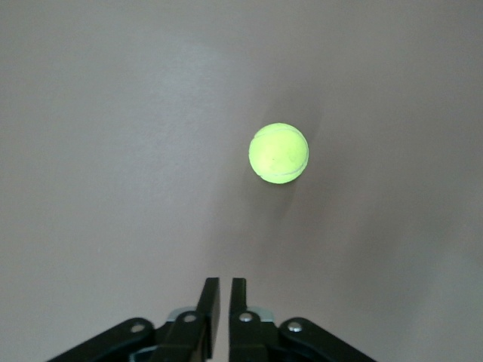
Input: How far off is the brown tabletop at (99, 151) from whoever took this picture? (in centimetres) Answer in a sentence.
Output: In camera coordinates, the brown tabletop at (99, 151) has a depth of 33.8 centimetres.
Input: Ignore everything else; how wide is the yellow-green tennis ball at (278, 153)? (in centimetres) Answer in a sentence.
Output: In reality, the yellow-green tennis ball at (278, 153) is 6.4 centimetres wide.
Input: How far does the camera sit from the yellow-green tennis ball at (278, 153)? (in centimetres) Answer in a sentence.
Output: From the viewpoint of this photo, the yellow-green tennis ball at (278, 153) is 30.0 centimetres away.
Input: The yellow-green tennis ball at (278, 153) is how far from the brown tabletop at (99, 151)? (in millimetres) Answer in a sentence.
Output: A string stretched from the brown tabletop at (99, 151) to the yellow-green tennis ball at (278, 153) would measure 207 millimetres.
